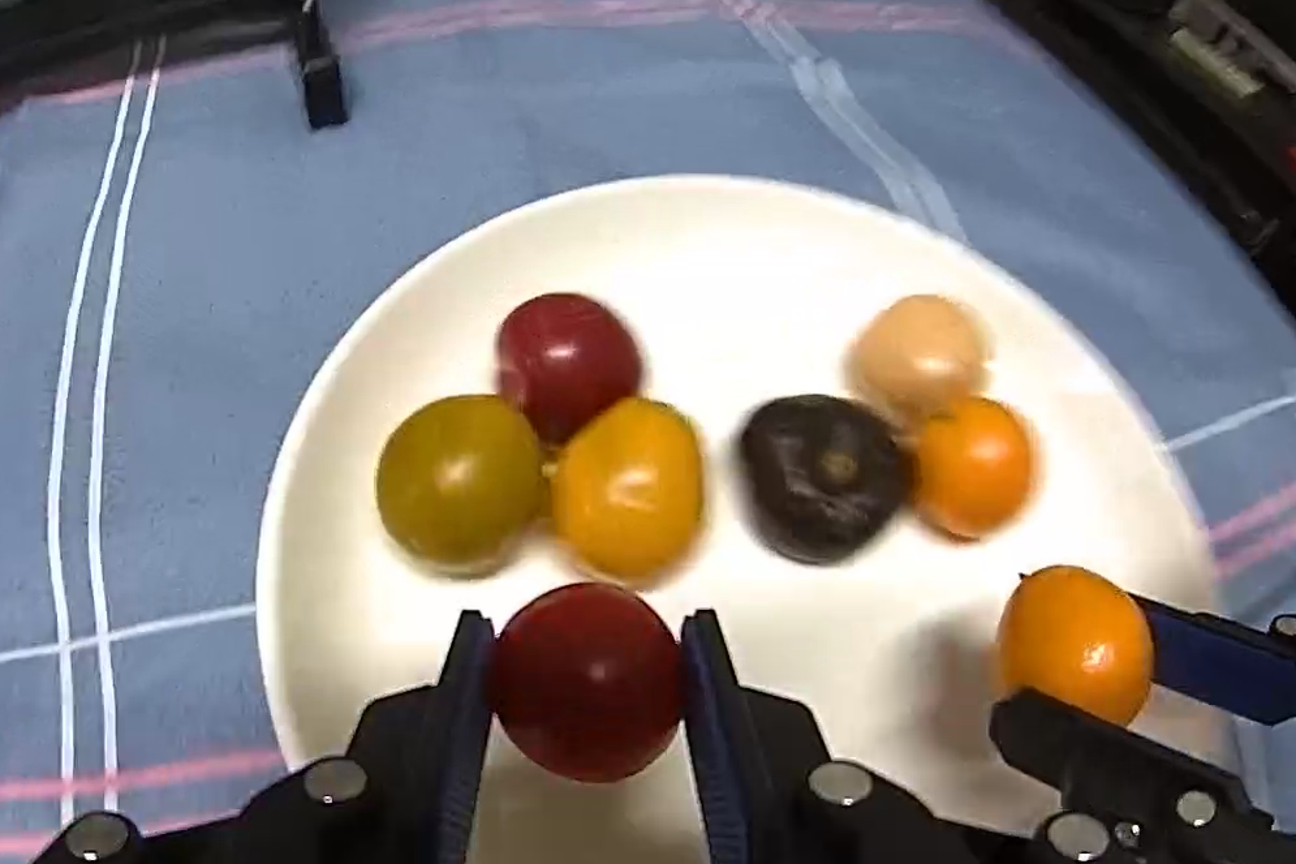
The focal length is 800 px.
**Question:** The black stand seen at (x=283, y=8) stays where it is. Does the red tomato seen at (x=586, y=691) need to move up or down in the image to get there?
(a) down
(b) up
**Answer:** b

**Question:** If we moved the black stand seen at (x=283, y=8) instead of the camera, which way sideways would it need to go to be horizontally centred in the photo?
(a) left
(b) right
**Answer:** b

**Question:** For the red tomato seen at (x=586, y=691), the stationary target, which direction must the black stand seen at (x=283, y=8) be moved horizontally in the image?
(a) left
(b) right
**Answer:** b

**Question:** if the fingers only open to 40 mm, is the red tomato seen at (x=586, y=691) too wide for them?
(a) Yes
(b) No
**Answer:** b

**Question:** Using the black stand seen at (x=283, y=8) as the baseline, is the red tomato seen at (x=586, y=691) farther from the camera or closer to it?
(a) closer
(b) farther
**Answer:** a

